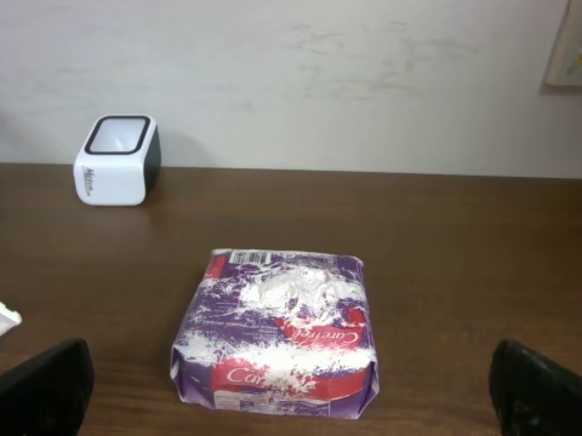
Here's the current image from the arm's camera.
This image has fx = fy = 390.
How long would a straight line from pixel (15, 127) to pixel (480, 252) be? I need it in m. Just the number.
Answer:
0.701
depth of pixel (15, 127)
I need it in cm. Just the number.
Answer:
61.6
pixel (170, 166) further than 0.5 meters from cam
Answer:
Yes.
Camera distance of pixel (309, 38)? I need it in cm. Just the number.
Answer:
53.4
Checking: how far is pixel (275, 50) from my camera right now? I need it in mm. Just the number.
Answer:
544
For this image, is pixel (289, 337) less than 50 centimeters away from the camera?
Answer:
Yes.
